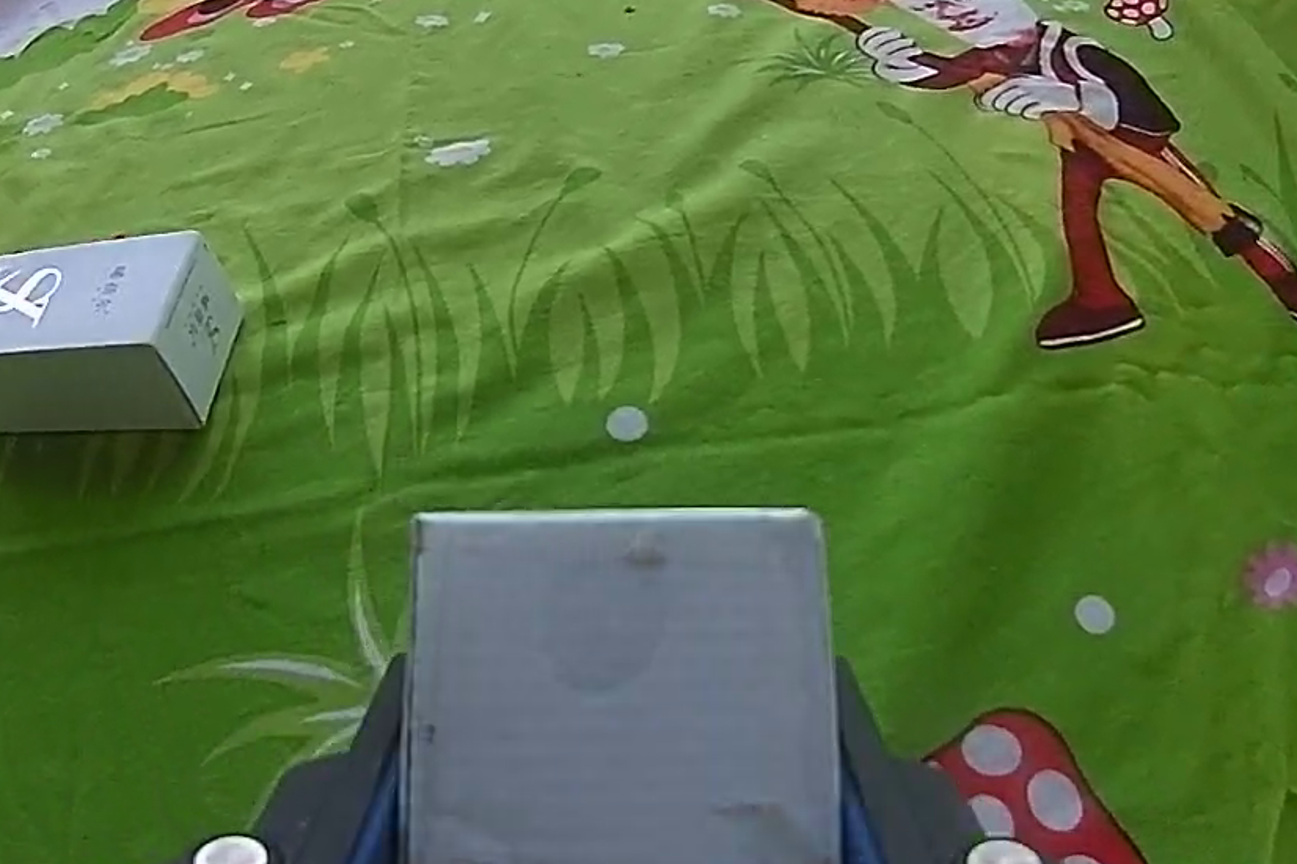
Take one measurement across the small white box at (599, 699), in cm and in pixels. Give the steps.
Real span ≈ 4.3 cm
Edges: (407, 699), (834, 699)
Apparent span = 834 − 407 = 427 px
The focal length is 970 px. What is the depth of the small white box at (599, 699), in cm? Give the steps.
Distance = focal length × real span / apparent span = 970 × 4.3 / 427 = 9.8 cm
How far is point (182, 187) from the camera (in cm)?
31.1
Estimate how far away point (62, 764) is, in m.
0.19
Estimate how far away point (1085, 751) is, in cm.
18.1
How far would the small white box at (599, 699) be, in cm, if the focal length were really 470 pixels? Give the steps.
Distance = focal length × real span / apparent span = 470 × 4.3 / 427 = 4.7 cm
